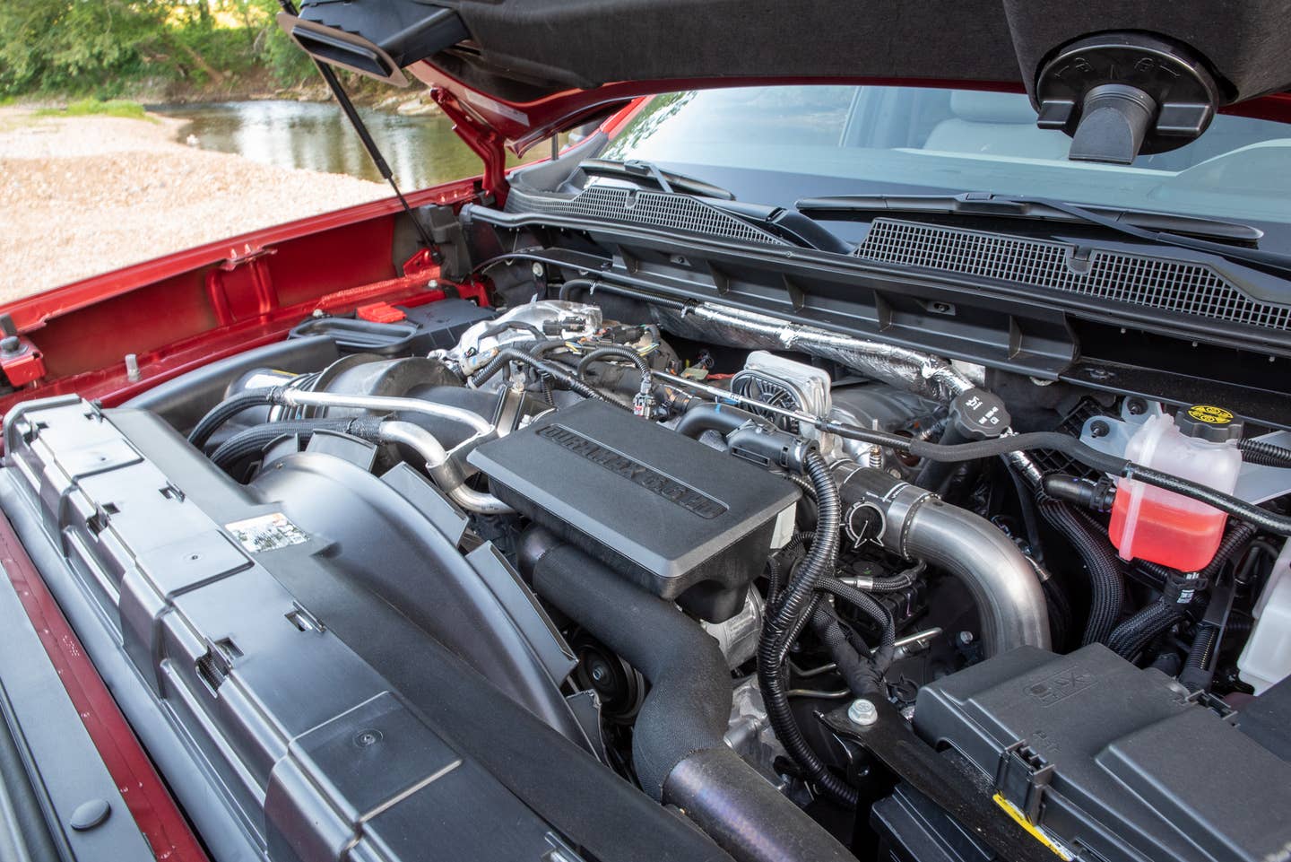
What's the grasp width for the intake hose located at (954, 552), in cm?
Looks like 6.6 cm.
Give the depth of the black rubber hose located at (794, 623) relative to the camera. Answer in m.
Maybe 1.010 m.
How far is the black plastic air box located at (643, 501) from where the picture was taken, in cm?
Somewhere near 97.1 cm.
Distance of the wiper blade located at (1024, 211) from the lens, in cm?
It's 118.5 cm away.
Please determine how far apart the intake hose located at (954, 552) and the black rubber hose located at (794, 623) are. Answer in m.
approx 0.182 m
